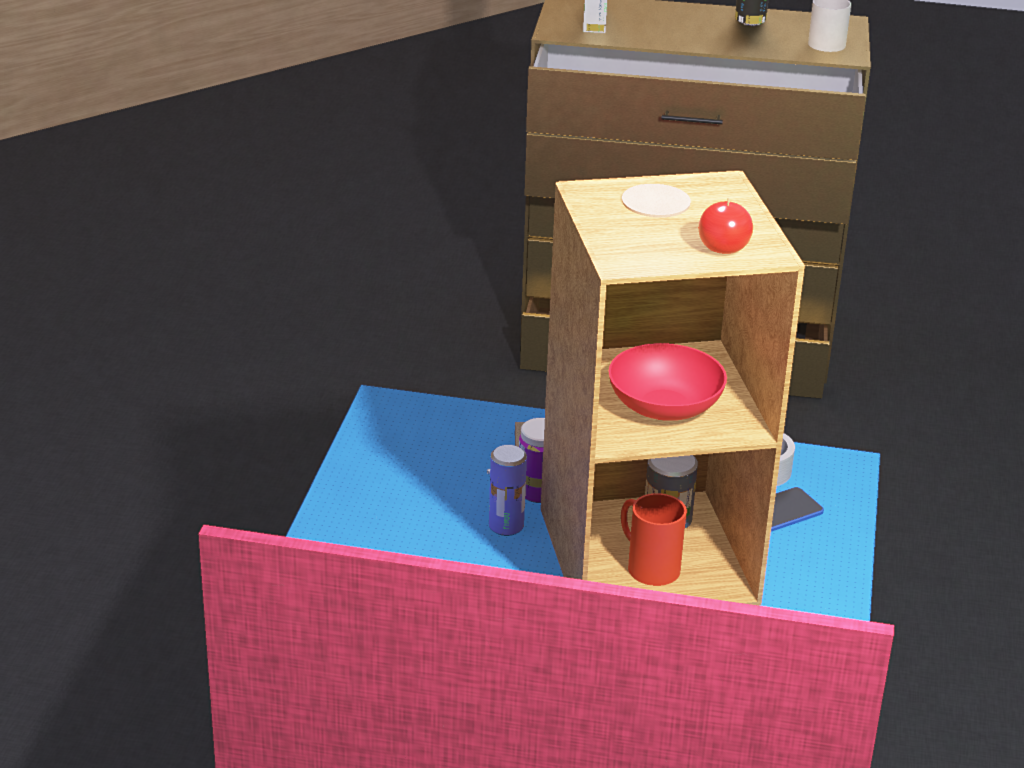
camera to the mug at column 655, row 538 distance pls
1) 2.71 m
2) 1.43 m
1

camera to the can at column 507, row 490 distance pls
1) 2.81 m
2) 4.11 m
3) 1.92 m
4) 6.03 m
1

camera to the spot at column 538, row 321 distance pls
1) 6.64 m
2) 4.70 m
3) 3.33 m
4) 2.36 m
2

